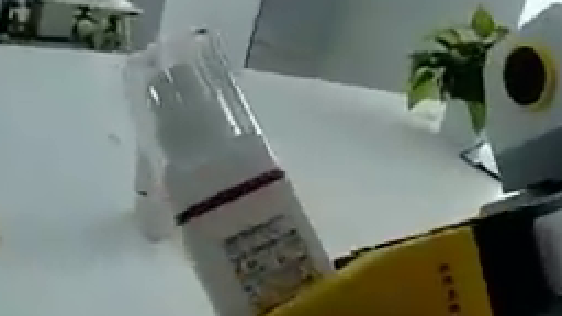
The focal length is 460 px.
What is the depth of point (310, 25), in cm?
347.7
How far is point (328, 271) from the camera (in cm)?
9.8
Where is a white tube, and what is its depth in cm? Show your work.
Pixel: (255, 251)
Edge pixels: (209, 294), (319, 239)
Span in the image = sqrt((319 - 209)^2 + (294 - 239)^2) = 123 px
Real span ≈ 2.7 cm
Distance from the camera = focal length * real span / span in the image = 460 * 2.7 / 123 = 10.1 cm
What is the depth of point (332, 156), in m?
0.817
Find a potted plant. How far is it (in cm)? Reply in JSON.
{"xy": [446, 71], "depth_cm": 118.1}
